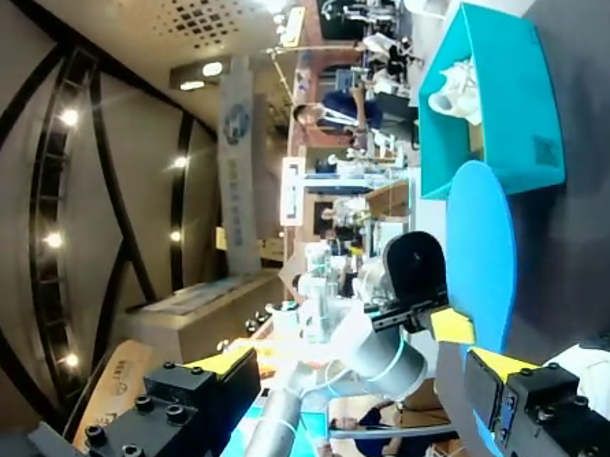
camera-to-point at [601, 220] distance: 0.2 m
the insole at [479, 255] distance to camera: 0.2 m
farther from viewpoint the point at [412, 218] vs the point at [144, 103]: the point at [144, 103]
